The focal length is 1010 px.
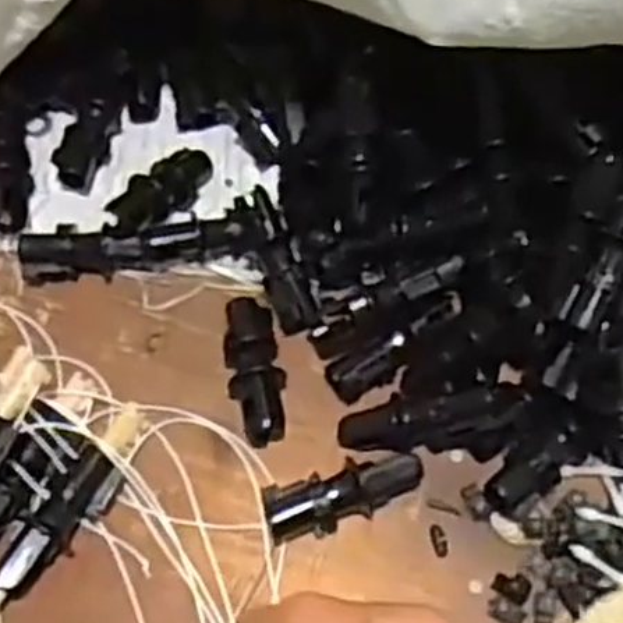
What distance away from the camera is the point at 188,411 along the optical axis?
0.449 metres

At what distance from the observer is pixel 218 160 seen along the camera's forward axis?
51.6 centimetres

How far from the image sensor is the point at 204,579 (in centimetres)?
41.5

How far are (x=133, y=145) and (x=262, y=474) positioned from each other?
189 mm

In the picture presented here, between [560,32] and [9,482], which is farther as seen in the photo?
[9,482]

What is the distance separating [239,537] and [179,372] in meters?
0.082

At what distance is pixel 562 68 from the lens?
411 mm

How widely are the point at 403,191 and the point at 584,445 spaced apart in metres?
0.132

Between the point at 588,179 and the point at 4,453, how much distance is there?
10.35 inches

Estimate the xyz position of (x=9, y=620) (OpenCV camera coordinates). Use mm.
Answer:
(-122, 125, 411)

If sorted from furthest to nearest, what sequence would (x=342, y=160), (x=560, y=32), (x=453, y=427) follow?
(x=342, y=160), (x=453, y=427), (x=560, y=32)

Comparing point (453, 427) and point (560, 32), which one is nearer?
point (560, 32)

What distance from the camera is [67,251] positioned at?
0.471m

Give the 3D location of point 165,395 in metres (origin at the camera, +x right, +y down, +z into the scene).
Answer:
(-0.066, 0.038, 0.459)

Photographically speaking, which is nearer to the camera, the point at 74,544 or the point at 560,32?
the point at 560,32

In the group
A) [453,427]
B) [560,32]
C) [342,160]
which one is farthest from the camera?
[342,160]

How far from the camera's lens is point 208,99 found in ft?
1.670

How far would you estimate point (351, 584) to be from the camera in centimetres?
41.5

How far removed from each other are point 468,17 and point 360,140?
9.4cm

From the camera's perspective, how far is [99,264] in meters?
0.475

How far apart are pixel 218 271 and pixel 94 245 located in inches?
2.31

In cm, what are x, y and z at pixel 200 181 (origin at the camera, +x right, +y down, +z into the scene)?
(-5.5, -6.4, 49.9)

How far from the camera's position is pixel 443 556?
1.379ft
